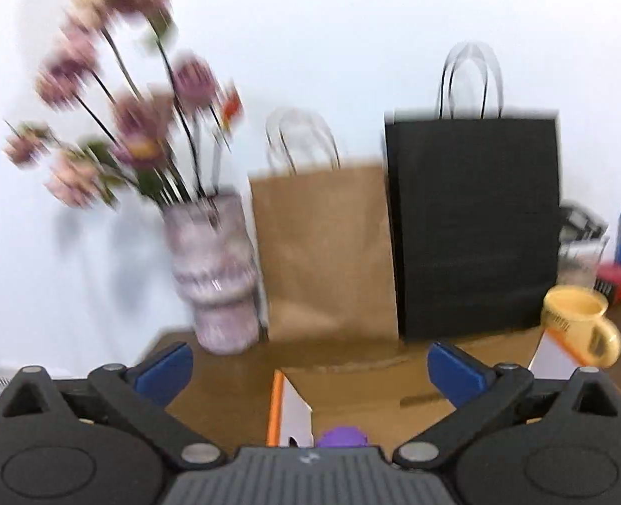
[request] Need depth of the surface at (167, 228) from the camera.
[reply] ~50.4 centimetres
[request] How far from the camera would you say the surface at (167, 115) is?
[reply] ~38.7 centimetres
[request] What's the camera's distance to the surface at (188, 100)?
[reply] ~38.0 centimetres
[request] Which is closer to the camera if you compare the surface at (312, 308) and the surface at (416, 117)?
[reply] the surface at (416, 117)
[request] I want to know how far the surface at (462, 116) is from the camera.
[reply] ~44.4 centimetres
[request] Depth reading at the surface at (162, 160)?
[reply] ~41.8 centimetres
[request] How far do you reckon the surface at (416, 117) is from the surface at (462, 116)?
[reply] ~6.4 centimetres
